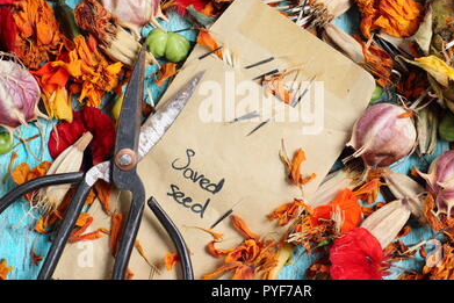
From the camera, how far is the scissor blade at (129, 125) (cm)?
42.2
What's the depth of pixel (357, 144) in this frame (cm)?
44.5
In this picture, how far from the camera is the scissor handle at (64, 230) (cm)?
41.7
Tell me the distance from the camera to the brown paper envelope at (235, 142). Report lengths in cm.
45.2
Say how far the scissor blade at (129, 125) is from the scissor handle at (64, 230). Report lengths in cm.
4.5
